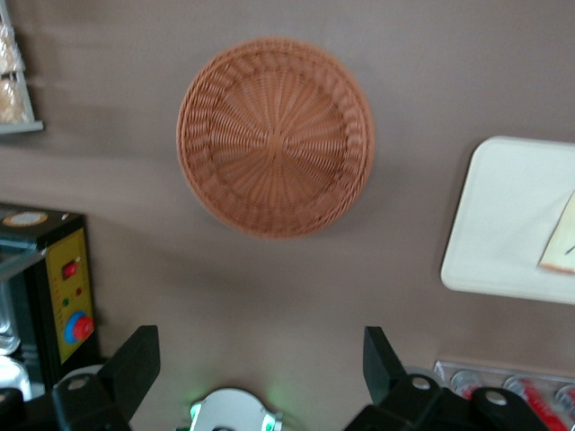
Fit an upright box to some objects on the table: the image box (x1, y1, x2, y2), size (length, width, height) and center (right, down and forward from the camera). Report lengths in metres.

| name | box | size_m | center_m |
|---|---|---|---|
| round wicker basket | [177, 38, 374, 239] | [0.284, 0.280, 0.053] | [-0.016, -0.110, 0.541] |

